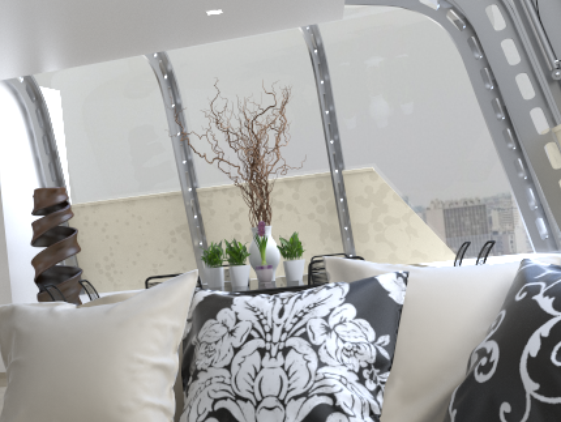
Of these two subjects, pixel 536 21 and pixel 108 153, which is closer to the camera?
pixel 536 21

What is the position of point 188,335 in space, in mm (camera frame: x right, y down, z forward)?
(-236, 319, 2962)

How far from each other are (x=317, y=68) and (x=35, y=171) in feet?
10.5

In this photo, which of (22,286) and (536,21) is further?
(22,286)

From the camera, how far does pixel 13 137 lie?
11.7 metres

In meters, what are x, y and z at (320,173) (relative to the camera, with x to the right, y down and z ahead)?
(0.39, -0.37, 11.69)

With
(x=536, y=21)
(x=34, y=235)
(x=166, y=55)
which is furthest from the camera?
(x=166, y=55)

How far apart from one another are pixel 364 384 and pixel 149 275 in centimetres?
990

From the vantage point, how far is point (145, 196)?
40.0ft

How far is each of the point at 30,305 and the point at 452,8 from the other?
8375 millimetres

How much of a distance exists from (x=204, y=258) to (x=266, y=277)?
0.58 m

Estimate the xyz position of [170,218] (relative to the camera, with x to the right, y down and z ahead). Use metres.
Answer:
(-1.17, 0.08, 12.21)

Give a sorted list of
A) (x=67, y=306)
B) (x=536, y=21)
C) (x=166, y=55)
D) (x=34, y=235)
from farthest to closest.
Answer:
(x=166, y=55) → (x=34, y=235) → (x=536, y=21) → (x=67, y=306)

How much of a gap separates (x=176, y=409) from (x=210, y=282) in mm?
6094

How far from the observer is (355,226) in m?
11.8

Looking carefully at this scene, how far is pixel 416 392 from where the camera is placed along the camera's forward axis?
278 centimetres

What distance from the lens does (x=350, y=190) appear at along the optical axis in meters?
11.7

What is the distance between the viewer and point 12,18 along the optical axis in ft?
27.8

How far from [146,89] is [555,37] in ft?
16.8

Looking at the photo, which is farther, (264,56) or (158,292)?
(264,56)

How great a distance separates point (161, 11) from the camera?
8871 mm

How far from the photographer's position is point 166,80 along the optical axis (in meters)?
11.7

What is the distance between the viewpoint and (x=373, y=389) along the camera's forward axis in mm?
2714
